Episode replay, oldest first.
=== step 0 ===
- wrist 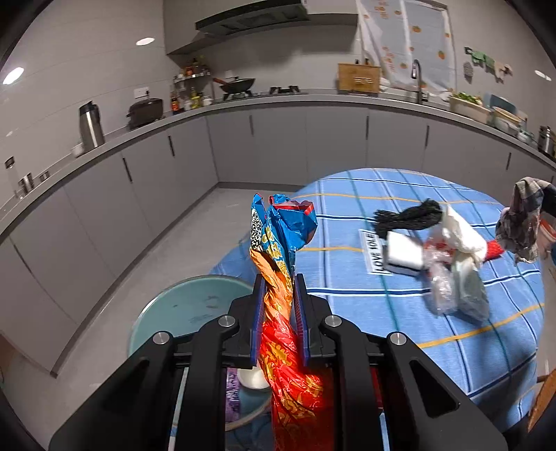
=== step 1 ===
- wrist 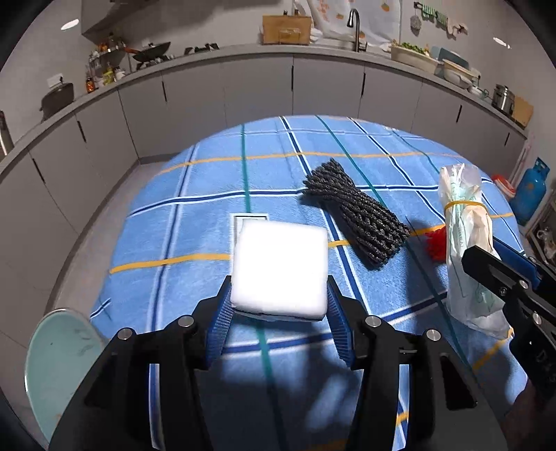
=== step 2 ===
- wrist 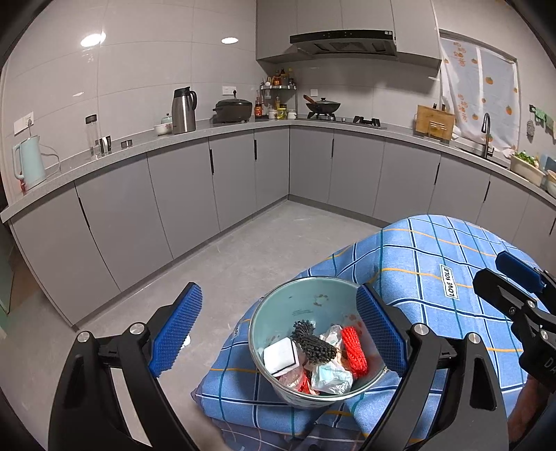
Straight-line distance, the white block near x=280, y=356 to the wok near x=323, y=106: 186 centimetres.
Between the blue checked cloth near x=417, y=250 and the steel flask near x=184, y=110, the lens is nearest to the blue checked cloth.
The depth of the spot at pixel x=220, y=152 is 123 centimetres.
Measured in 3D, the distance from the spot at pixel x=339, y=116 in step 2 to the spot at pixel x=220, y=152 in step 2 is 137 centimetres.
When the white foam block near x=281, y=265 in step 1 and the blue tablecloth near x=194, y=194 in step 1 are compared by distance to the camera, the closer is the white foam block.
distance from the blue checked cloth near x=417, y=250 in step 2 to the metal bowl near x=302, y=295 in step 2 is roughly 27 centimetres
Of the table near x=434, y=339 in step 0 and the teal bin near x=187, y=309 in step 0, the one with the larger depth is the teal bin.
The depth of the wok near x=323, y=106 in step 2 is 162 centimetres.
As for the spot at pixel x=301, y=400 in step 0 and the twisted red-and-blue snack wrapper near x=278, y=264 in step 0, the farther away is the twisted red-and-blue snack wrapper near x=278, y=264 in step 0.
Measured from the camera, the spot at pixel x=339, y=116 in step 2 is 191 centimetres away.
